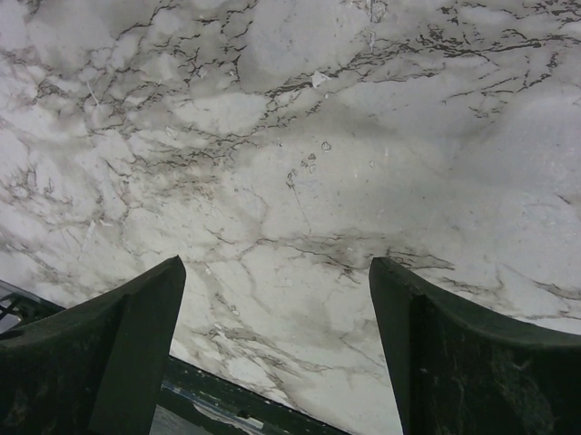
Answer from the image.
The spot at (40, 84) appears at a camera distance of 30.5 centimeters.
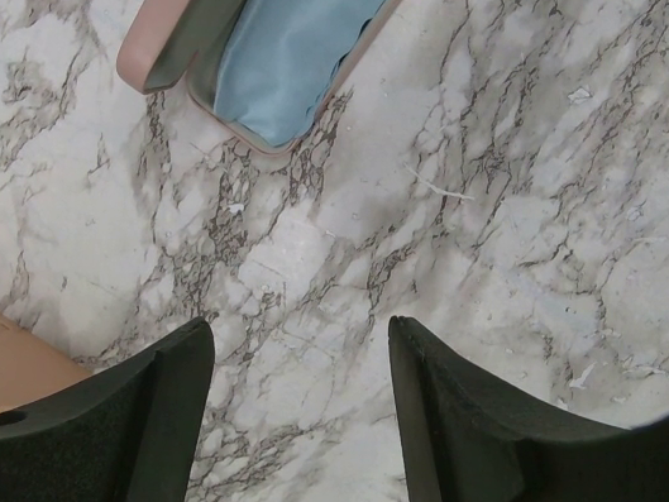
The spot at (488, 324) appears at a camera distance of 28.7 centimeters.
